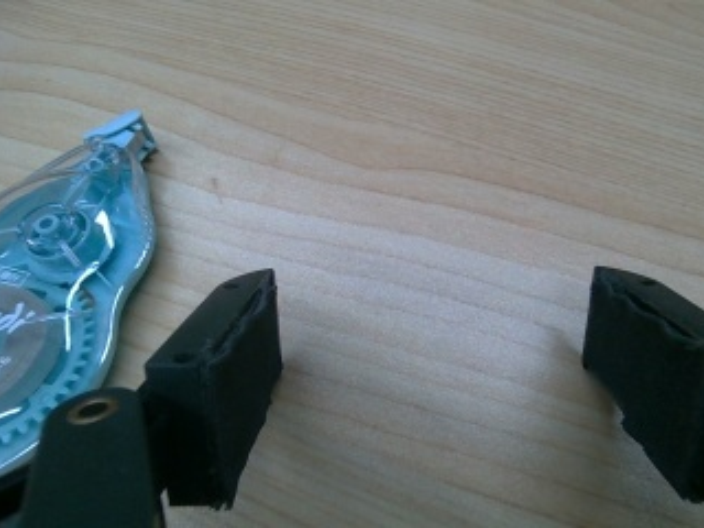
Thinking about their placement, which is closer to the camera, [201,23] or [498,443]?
[498,443]

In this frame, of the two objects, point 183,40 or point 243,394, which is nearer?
point 243,394

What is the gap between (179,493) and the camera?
0.222ft

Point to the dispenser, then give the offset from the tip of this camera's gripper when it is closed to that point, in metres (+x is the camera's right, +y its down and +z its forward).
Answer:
(25, 320), offset (-0.083, 0.005, -0.011)

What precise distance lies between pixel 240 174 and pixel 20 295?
0.193 feet

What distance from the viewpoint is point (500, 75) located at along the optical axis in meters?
0.152

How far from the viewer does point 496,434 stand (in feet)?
0.320

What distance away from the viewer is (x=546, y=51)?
156 mm

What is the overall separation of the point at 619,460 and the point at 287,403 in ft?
0.230

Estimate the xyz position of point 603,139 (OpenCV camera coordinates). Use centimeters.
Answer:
(7.5, -3.7, 13.5)

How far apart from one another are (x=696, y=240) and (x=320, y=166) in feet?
0.336

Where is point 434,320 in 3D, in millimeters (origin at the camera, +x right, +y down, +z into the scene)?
(20, 13, 111)

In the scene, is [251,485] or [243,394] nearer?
[243,394]

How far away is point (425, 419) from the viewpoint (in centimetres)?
10.0

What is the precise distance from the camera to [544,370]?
103 millimetres

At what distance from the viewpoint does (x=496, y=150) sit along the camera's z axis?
136 mm

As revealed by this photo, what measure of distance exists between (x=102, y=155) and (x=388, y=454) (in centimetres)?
10.2

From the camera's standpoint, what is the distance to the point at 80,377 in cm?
10.4
